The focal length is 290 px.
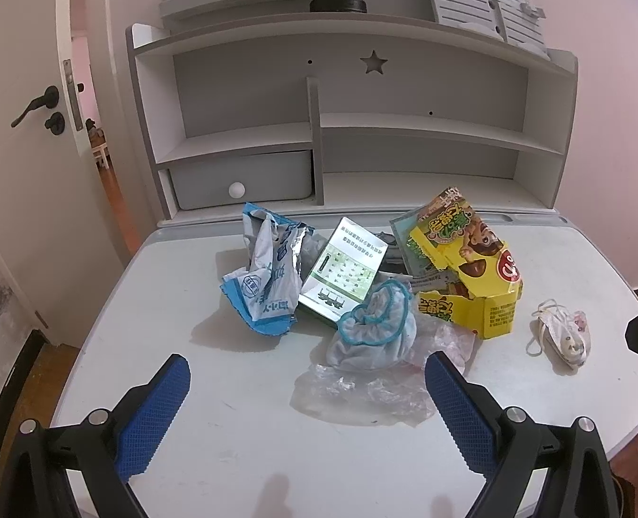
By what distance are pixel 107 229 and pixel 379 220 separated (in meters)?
0.57

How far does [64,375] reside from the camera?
840 mm

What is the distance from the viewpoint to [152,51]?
0.946ft

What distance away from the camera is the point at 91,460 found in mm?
40

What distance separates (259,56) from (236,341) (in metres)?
0.47

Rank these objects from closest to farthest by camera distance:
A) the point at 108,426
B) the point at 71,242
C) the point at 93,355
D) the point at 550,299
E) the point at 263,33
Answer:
the point at 108,426
the point at 93,355
the point at 550,299
the point at 263,33
the point at 71,242

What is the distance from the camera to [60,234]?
0.52 m

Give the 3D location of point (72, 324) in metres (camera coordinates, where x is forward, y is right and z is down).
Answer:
(0.730, -0.865, 0.218)

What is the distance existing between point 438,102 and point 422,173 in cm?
15.6

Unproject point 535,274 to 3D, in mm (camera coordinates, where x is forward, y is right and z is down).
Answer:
(303, 283, 16)

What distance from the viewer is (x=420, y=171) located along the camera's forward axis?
563 millimetres

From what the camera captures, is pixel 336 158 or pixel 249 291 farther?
pixel 336 158

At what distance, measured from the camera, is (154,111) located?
1.170 feet

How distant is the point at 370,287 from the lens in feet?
0.87

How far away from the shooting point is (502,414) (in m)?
0.06

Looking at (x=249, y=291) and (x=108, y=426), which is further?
(x=249, y=291)

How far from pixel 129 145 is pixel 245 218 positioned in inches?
16.44
